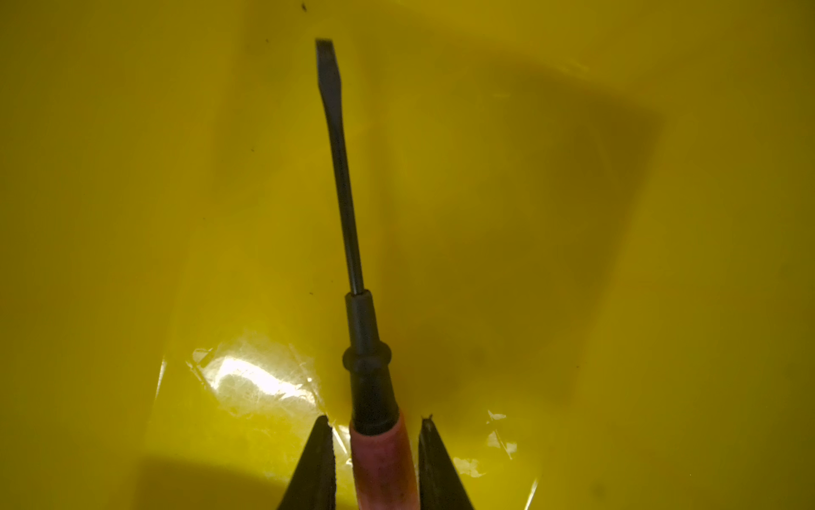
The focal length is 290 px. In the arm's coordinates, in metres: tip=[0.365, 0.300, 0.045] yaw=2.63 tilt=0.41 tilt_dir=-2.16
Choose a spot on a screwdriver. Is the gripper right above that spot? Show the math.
Screwdriver: at (380, 445)
Spot straight below the gripper: (392, 431)
Error right in the picture: about -0.004 m
Error up in the picture: about 0.003 m
Picture right, in the arm's axes = (cos(yaw), sin(yaw)) = (cos(2.63), sin(2.63)) = (-0.872, 0.490)
Picture up, in the arm's axes = (-sin(yaw), cos(yaw)) = (-0.490, -0.872)
Move = error right * picture right + error up * picture up = -0.004 * (-0.872, 0.490) + 0.003 * (-0.490, -0.872) = (0.002, -0.005) m
Goal = tip + move = (0.365, 0.300) + (0.002, -0.005) = (0.367, 0.295) m
Length of the move = sqrt(0.002^2 + (-0.005)^2) = 0.005 m
Lined up (within 0.02 m)? 0.005 < 0.02, so yes
